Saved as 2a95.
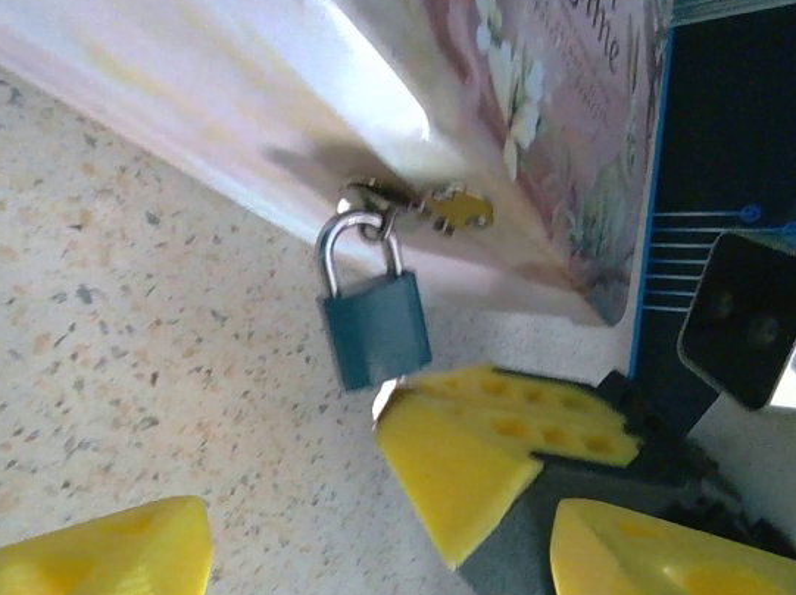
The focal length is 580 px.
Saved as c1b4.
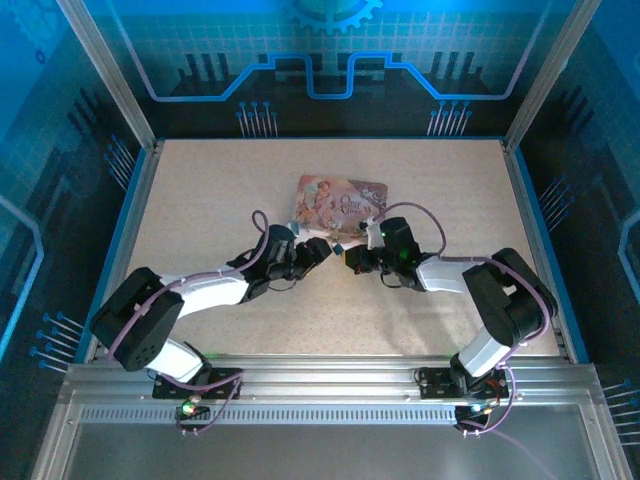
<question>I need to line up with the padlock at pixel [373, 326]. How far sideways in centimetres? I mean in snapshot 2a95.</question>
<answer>Left 0.2 centimetres.</answer>
